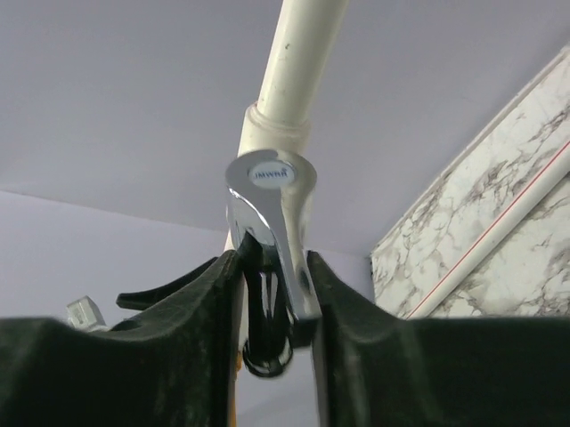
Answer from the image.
Please find the distance between the white pipe at column 557, row 168 and the gripper's fingertips. [centimeters] Just the number. 44.9
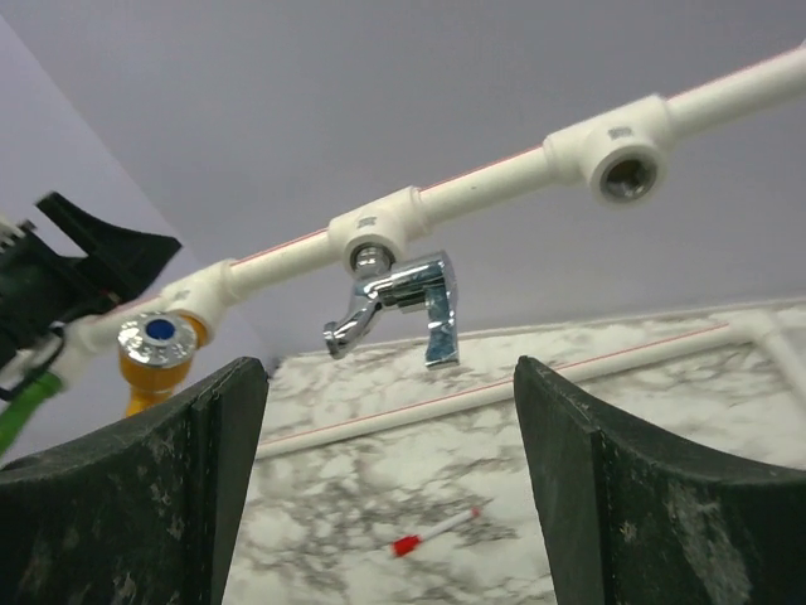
Please find the distance between the grey metal faucet and the gripper's fingertips. [centimeters] Just the number. 10.4
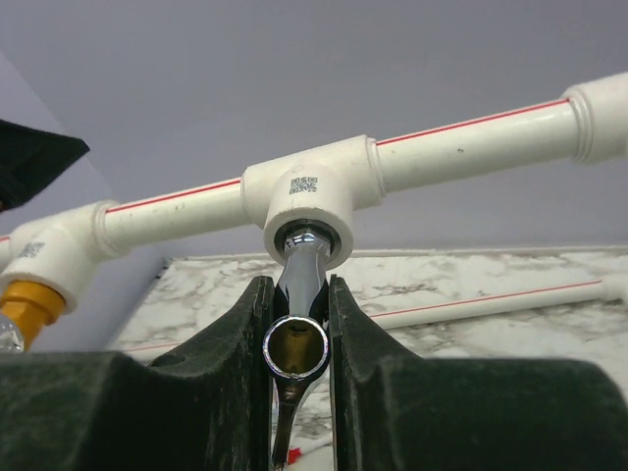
Please find the distance between the white pipe at column 210, row 208 and the gripper's fingertips. [centimeters] Just the number. 6.5
